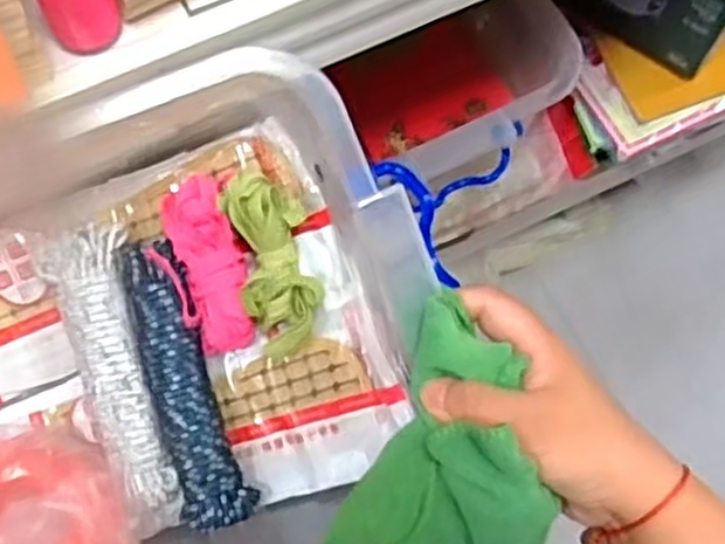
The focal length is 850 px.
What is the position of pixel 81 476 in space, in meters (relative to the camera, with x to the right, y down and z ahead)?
(-0.147, 0.107, 0.425)

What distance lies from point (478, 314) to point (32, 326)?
247 millimetres

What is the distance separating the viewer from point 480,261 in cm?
100.1

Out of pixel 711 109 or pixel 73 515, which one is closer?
pixel 73 515

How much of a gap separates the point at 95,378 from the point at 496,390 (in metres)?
0.214

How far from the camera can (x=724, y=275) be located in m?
1.135

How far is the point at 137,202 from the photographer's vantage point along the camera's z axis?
0.474m

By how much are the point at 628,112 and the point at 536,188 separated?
106mm

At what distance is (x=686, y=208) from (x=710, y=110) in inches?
12.33

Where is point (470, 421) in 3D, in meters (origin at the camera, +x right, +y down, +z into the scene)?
(0.048, 0.069, 0.389)

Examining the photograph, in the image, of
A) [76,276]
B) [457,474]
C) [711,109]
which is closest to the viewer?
[457,474]

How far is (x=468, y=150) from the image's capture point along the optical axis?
2.245 ft

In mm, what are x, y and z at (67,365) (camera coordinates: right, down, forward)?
(-172, 54, 476)

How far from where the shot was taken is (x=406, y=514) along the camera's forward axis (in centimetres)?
40.2

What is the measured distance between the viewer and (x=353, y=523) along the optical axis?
40.7cm

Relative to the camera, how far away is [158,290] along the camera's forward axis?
0.451m

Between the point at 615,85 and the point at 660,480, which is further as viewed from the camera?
the point at 615,85

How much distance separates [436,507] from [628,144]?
1.760ft

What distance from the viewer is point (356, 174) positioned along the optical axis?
41.0cm

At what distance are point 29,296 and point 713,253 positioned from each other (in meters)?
0.916

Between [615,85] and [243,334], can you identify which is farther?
[615,85]

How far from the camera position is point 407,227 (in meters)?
0.409

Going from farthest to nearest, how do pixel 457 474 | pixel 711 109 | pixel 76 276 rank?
pixel 711 109
pixel 76 276
pixel 457 474
